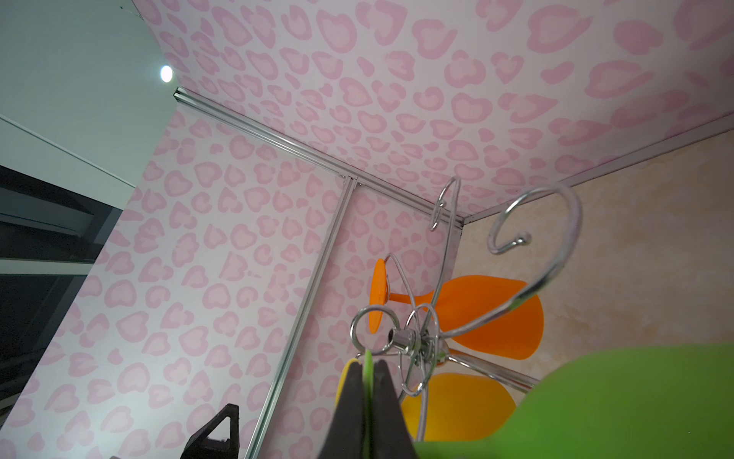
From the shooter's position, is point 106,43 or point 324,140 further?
point 106,43

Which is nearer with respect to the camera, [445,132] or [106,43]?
[445,132]

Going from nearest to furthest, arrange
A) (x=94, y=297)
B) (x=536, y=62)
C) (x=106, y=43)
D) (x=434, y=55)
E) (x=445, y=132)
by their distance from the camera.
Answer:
(x=536, y=62), (x=434, y=55), (x=445, y=132), (x=94, y=297), (x=106, y=43)

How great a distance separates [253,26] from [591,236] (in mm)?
694

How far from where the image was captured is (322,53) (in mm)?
483

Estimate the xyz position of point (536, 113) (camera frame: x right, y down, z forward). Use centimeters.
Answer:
(28.6, -18.4, 42.7)

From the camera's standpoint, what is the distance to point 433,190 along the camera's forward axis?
78.6 centimetres

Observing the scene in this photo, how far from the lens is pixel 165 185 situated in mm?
730

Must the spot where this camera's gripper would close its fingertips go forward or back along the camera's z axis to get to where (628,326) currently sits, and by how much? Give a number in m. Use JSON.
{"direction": "forward", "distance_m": 0.241}

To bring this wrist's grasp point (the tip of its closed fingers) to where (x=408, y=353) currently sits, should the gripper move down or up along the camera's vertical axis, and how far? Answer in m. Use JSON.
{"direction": "down", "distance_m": 0.030}

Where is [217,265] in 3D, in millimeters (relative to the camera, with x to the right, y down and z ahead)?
(-417, 91, 728)

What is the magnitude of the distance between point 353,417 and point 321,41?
1.774ft

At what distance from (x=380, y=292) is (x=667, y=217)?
0.397m

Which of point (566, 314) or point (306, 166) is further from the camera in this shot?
point (306, 166)

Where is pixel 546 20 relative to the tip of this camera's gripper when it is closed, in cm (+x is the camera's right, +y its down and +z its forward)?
(22.4, -29.2, 22.0)

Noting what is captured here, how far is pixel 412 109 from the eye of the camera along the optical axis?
1.723 ft

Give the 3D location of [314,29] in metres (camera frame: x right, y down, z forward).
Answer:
(-0.087, -0.327, 0.445)

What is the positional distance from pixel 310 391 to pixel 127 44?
2.299 meters

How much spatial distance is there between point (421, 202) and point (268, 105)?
0.528m

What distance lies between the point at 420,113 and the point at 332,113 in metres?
0.221

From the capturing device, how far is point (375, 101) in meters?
0.539

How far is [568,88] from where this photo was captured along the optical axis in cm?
37.4

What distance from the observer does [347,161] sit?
2.652 ft

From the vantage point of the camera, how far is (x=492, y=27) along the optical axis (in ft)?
1.122

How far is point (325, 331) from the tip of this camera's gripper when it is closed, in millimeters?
717

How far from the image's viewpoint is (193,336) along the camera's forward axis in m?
0.689

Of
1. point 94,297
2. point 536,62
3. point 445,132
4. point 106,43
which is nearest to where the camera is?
point 536,62
